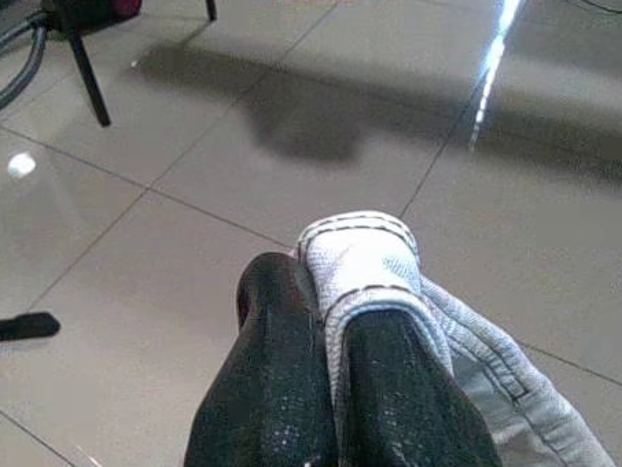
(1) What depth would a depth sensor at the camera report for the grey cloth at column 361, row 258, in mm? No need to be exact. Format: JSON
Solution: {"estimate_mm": 86}
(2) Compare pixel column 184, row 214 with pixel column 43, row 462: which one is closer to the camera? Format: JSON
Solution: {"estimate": "pixel column 43, row 462"}
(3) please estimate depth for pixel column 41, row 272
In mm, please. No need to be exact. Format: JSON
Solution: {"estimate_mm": 1034}
